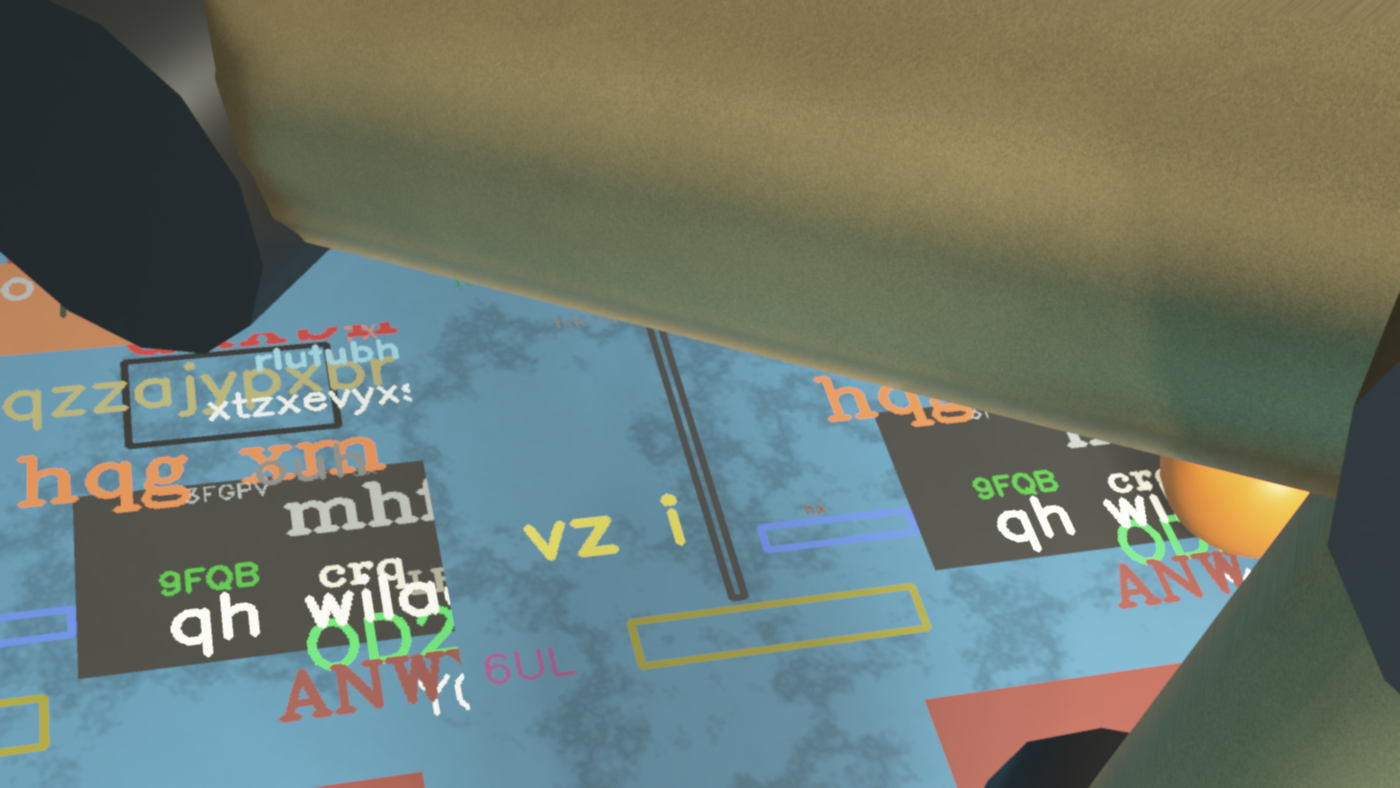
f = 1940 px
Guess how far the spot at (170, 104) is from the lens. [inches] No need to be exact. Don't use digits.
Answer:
Sixteen inches
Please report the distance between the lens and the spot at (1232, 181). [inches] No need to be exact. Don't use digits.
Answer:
Ten inches
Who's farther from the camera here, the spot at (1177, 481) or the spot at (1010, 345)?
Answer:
The spot at (1177, 481)
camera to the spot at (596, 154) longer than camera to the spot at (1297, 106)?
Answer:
Yes
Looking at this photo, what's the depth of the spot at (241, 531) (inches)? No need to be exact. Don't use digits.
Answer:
Twenty-seven inches
